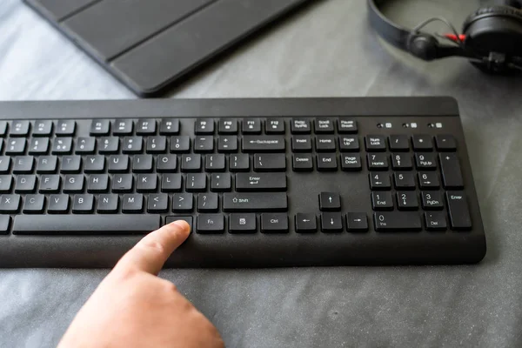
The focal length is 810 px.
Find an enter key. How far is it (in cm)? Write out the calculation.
Location: (260, 182)
Endpoints: (236, 182), (285, 182)
Size in the image = 285 − 236 = 49 px
Real size ≈ 3.9 cm
Distance = focal length × real size ÷ size in the image = 810 × 3.9 ÷ 49 = 64.5 cm
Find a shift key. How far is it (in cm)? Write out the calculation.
Location: (255, 202)
Endpoints: (223, 202), (287, 202)
Size in the image = 287 − 223 = 64 px
Real size ≈ 5.0 cm
Distance = focal length × real size ÷ size in the image = 810 × 5.0 ÷ 64 = 63.3 cm
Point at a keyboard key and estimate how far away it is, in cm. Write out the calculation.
Location: (86, 224)
Endpoints: (13, 224), (159, 224)
Size in the image = 159 − 13 = 146 px
Real size ≈ 11.2 cm
Distance = focal length × real size ÷ size in the image = 810 × 11.2 ÷ 146 = 62.1 cm
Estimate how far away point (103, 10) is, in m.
0.73
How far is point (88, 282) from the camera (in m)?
0.62
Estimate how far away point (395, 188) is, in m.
0.63
